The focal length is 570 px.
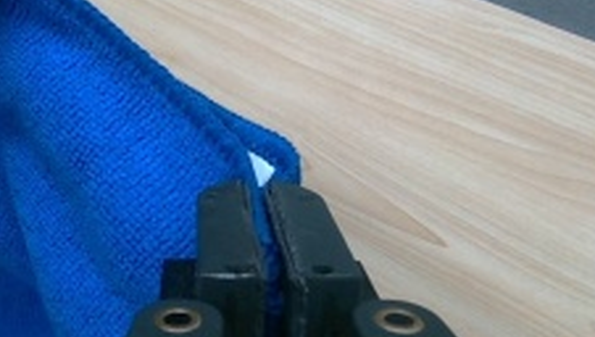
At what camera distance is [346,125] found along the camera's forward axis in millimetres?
312

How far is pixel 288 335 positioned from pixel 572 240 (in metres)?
0.234

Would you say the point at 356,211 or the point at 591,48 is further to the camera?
the point at 591,48

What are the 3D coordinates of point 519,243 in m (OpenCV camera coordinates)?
(0.098, 0.034, 0.273)

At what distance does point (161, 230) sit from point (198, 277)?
0.086ft

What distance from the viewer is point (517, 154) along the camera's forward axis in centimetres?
30.9

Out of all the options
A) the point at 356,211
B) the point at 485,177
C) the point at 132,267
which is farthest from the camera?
the point at 485,177

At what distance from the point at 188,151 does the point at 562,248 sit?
0.723 feet

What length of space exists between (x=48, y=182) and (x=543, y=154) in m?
0.260

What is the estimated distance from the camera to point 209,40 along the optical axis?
13.76 inches

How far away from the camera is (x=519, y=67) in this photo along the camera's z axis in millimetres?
354

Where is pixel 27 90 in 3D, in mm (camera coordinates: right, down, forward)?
(-58, -17, 117)

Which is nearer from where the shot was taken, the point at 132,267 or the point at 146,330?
the point at 146,330

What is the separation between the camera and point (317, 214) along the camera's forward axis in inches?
3.69

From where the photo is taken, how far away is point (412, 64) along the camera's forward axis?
0.348 metres

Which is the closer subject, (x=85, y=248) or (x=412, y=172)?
(x=85, y=248)

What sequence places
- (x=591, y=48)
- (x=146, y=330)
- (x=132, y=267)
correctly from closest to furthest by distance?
1. (x=146, y=330)
2. (x=132, y=267)
3. (x=591, y=48)

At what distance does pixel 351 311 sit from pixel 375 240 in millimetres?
198

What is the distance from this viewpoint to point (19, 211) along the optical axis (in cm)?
12.5

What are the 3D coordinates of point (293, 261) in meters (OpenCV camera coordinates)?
(-0.001, 0.013, 0.080)

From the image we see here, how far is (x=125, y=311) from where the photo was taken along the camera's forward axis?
10.2 centimetres

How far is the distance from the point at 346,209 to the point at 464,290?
6.2cm

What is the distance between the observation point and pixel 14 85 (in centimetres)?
12.4
